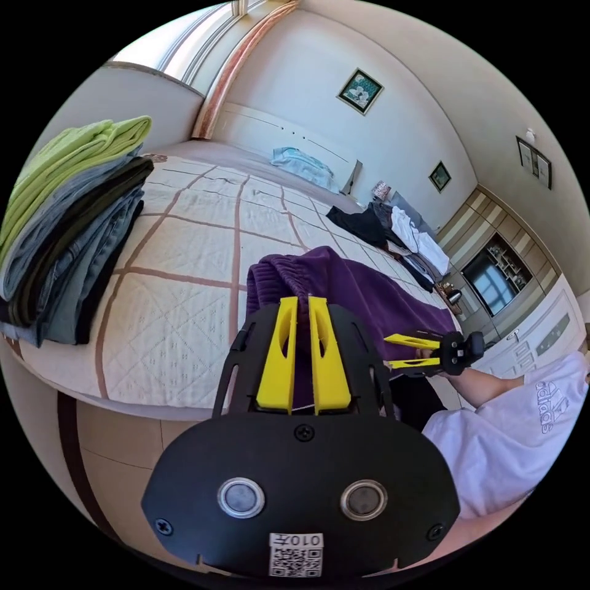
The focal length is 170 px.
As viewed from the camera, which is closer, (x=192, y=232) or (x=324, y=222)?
(x=192, y=232)

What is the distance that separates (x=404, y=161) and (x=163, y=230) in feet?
10.859

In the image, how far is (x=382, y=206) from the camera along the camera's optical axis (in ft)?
3.203

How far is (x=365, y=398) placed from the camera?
0.061 meters

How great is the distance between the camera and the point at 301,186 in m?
1.163

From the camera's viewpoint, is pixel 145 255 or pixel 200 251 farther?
pixel 200 251

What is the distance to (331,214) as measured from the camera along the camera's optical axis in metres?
0.901

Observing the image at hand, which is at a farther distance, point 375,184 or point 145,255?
point 375,184

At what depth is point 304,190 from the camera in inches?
43.21

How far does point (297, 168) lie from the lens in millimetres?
1512

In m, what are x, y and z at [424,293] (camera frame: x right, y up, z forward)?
(0.768, 0.042, 0.868)

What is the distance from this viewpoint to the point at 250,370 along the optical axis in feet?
0.237

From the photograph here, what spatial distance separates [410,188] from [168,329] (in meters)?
3.657

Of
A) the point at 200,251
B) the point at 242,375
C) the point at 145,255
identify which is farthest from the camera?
the point at 200,251

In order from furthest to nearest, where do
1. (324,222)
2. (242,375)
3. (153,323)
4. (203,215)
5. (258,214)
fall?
(324,222) > (258,214) > (203,215) > (153,323) > (242,375)

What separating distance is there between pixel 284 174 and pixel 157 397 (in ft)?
5.264

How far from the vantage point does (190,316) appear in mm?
217

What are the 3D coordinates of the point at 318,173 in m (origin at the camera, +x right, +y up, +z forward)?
(0.256, 1.439, 1.633)

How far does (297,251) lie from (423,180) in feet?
11.522

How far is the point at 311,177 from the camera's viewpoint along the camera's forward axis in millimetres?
1595

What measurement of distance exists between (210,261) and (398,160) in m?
3.189

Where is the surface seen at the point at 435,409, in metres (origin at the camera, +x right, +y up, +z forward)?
(0.517, -0.401, 0.436)

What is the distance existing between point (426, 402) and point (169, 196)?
1.125m
